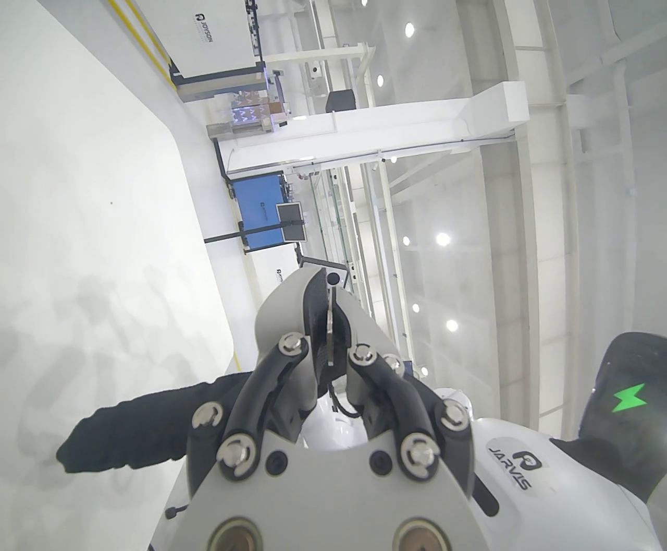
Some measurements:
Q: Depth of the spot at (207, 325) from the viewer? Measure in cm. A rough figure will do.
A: 56 centimetres
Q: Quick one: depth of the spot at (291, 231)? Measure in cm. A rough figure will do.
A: 270 centimetres
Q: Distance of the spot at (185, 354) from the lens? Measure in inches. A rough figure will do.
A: 17 inches
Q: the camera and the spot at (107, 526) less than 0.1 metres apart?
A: no
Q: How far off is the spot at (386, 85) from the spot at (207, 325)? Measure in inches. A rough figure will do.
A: 245 inches
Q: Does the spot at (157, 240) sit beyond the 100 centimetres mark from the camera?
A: no
